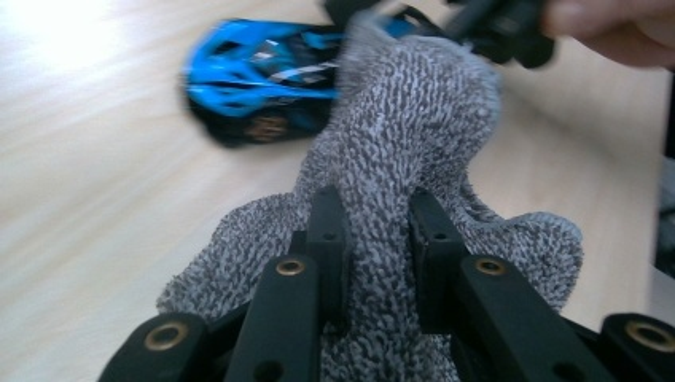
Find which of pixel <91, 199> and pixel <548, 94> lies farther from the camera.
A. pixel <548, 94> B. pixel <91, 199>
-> A.
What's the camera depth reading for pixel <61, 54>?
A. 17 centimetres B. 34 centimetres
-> A.
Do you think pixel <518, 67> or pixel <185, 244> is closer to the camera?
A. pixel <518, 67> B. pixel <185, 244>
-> B.
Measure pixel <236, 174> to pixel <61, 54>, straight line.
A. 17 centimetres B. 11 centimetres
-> B.
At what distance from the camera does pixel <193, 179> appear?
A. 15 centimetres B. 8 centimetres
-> A.
